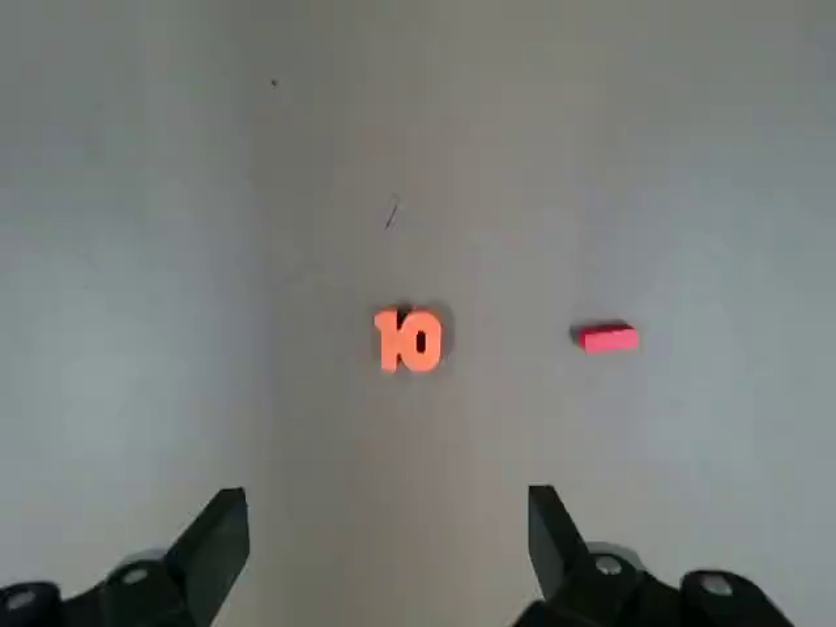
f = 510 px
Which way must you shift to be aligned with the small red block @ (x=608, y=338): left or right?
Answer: Hmm, right.
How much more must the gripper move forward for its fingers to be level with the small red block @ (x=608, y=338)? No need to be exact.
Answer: 6 inches forward.
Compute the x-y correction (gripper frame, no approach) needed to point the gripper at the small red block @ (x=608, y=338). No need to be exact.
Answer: Go 5 inches right and 1 inch up.
